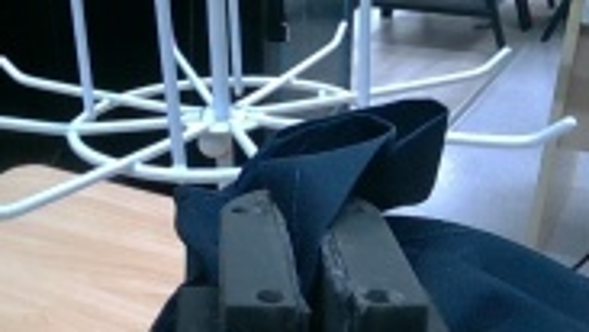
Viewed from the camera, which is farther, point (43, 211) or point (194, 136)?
point (43, 211)

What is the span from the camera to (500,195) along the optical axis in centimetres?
203.6

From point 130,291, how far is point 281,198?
39.9cm

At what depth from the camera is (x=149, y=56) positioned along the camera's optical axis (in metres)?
1.456

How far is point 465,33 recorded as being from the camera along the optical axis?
353.3 centimetres

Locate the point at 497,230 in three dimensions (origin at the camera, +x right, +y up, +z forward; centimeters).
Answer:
(52.3, -17.0, 185.5)

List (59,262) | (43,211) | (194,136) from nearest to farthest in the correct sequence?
(194,136) → (59,262) → (43,211)

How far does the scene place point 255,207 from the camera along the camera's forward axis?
0.345 feet

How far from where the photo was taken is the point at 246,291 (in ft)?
0.261

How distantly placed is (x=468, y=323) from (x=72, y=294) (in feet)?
1.401

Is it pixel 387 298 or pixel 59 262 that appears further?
pixel 59 262

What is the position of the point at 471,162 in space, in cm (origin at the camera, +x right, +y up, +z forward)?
(54.6, 0.6, 223.2)

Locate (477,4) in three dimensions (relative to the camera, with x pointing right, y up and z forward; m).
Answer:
(0.771, 0.676, 3.085)

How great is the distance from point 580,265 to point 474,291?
170.4cm

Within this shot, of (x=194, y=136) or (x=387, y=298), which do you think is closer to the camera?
(x=387, y=298)

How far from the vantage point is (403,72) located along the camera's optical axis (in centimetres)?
302.0

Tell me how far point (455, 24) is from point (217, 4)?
3.603 metres

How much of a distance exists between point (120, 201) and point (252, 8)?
96.8 centimetres

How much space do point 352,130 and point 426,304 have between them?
0.067 m

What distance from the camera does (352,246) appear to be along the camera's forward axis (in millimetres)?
91

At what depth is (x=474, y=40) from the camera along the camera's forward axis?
11.209ft

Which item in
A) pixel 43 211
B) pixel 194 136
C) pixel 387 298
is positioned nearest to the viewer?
pixel 387 298

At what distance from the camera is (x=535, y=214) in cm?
161.1
